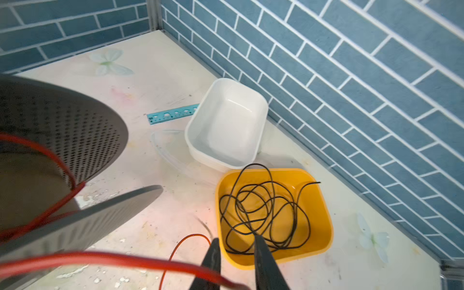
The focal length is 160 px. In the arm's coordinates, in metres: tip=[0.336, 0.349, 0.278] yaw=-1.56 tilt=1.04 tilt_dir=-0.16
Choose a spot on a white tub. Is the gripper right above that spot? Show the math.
White tub: pixel (226, 125)
Spot straight below the gripper: (196, 254)
Offset right in the image ≈ 0.048 m
Offset up in the image ≈ 0.294 m
Image right, in the arm's axes = (cos(yaw), sin(yaw)) = (cos(-1.56), sin(-1.56)) = (0.011, -1.000)
Image up, in the arm's axes = (-sin(yaw), cos(yaw)) = (1.000, 0.011)
Move = offset right · image right + offset up · image up = 0.048 · (0.011, -1.000) + 0.294 · (1.000, 0.011) = (0.295, -0.045) m
Target = tip + move = (0.336, 0.349) + (0.295, -0.045) = (0.631, 0.304) m
Distance to move = √(0.295² + (-0.045)²) = 0.298 m
Lined up (within 0.02 m)? 0.298 ≥ 0.02, so no
